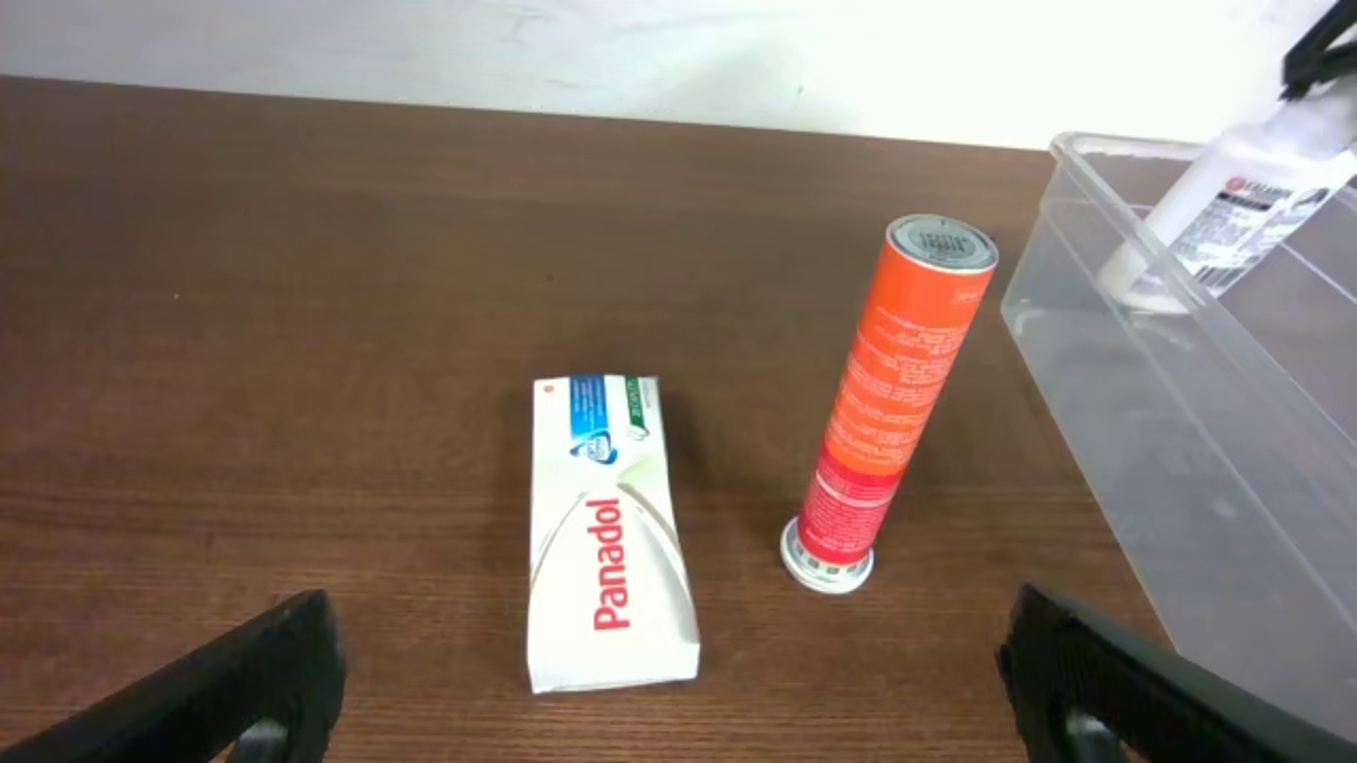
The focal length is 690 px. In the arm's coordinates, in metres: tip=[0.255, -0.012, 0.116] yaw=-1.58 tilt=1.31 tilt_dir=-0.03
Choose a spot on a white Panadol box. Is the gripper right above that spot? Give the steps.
White Panadol box: at (609, 594)
Going straight down, the gripper lands: below the picture
Error right in the picture ≈ -0.013 m
Error up in the picture ≈ 0.067 m
Picture right, in the arm's axes = (cos(yaw), sin(yaw)) = (cos(-1.58), sin(-1.58)) = (-0.009, -1.000)
Picture up, in the arm's axes = (-sin(yaw), cos(yaw)) = (1.000, -0.009)
Move = error right × picture right + error up × picture up = -0.013 × (-0.009, -1.000) + 0.067 × (1.000, -0.009) = (0.067, 0.012) m
New position = tip + move = (0.255, -0.012) + (0.067, 0.012) = (0.322, 0.000) m
Distance to move = √(0.067² + 0.012²) = 0.068 m
Lined up (within 0.02 m)? 0.068 ≥ 0.02, so no
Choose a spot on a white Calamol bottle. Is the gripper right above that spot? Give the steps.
White Calamol bottle: at (1275, 168)
Going straight down, the gripper lands: below the picture
Error right in the picture ≈ 0.269 m
Error up in the picture ≈ 0.245 m
Picture right, in the arm's axes = (cos(yaw), sin(yaw)) = (cos(-1.58), sin(-1.58)) = (-0.009, -1.000)
Picture up, in the arm's axes = (-sin(yaw), cos(yaw)) = (1.000, -0.009)
Move = error right × picture right + error up × picture up = 0.269 × (-0.009, -1.000) + 0.245 × (1.000, -0.009) = (0.243, -0.271) m
New position = tip + move = (0.255, -0.012) + (0.243, -0.271) = (0.498, -0.283) m
Distance to move = √(0.243² + (-0.271)²) = 0.364 m
Lined up (within 0.02 m)? 0.364 ≥ 0.02, so no
